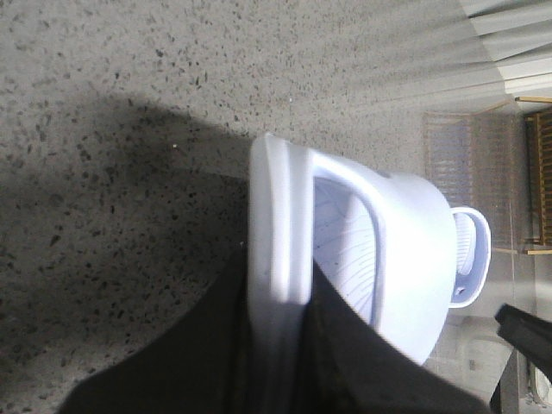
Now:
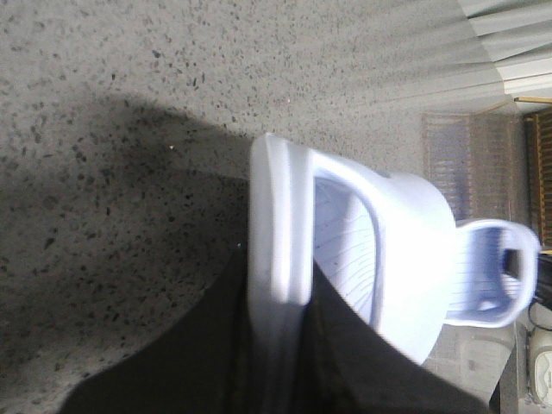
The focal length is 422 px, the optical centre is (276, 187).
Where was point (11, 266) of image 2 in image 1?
[18, 262]
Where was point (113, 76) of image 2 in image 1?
[117, 75]
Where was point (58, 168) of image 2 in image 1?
[63, 166]
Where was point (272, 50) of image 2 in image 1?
[274, 49]
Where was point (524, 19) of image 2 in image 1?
[525, 18]
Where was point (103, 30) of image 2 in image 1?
[107, 29]
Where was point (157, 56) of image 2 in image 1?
[160, 55]
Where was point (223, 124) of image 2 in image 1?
[226, 123]
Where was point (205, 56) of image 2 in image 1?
[208, 55]
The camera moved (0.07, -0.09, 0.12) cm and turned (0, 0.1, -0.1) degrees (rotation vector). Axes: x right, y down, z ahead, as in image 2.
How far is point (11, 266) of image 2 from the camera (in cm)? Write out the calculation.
Match in image 1: (18, 262)
Lens distortion: small
Without the rotation = (18, 262) rotated by (0, -0.1, 0.1) degrees = (17, 262)
Shift in x = 17 − 11 = 6 px, too small to triangulate
Depth ≈ 12.1 cm
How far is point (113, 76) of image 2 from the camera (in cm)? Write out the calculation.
Match in image 1: (117, 75)
Lens distortion: small
Without the rotation = (117, 75) rotated by (0, -0.1, 0.1) degrees = (116, 75)
Shift in x = 116 − 113 = 3 px, too small to triangulate
Depth ≈ 15.1 cm
